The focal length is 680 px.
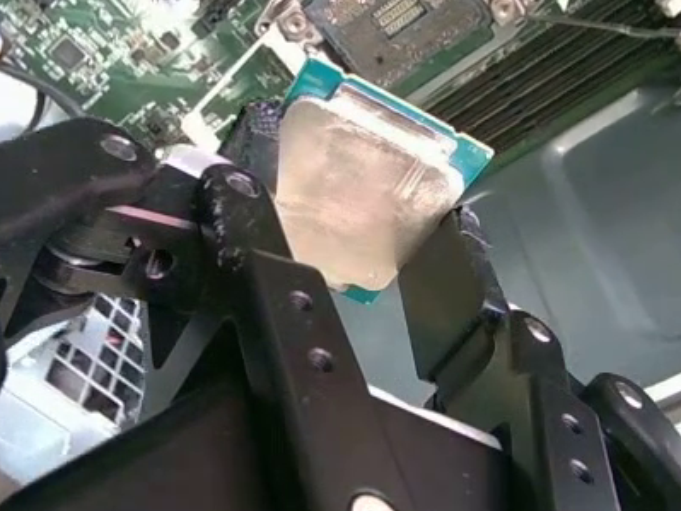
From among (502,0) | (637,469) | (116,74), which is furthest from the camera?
(116,74)

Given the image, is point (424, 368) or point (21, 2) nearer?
point (424, 368)

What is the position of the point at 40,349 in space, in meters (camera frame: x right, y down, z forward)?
(-0.135, 0.042, 0.300)

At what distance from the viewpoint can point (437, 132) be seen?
0.459ft

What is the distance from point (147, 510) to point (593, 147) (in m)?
0.279

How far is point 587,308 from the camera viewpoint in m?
0.239

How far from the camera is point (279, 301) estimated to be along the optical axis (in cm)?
8.5

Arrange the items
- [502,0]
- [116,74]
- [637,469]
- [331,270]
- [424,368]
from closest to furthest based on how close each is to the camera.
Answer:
1. [637,469]
2. [424,368]
3. [331,270]
4. [502,0]
5. [116,74]

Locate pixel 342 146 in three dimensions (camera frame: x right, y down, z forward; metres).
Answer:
(0.000, -0.023, 0.139)

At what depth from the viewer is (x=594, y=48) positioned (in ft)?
0.933

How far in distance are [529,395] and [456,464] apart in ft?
0.062

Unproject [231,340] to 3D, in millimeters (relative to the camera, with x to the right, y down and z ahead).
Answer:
(-15, 11, 91)

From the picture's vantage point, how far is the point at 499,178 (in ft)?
1.047

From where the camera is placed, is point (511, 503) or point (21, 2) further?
point (21, 2)

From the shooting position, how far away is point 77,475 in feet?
0.198

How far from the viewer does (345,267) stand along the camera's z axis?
159 millimetres

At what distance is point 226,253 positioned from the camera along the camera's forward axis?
0.311 feet

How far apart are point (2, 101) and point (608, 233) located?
0.888ft

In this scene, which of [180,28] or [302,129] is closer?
[302,129]

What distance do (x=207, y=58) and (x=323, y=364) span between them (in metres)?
0.231

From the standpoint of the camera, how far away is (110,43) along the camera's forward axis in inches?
10.97

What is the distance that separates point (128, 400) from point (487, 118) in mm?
217

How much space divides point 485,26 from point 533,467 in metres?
0.227
